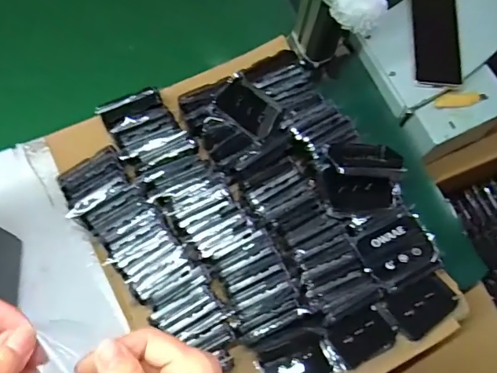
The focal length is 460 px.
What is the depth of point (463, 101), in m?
0.70
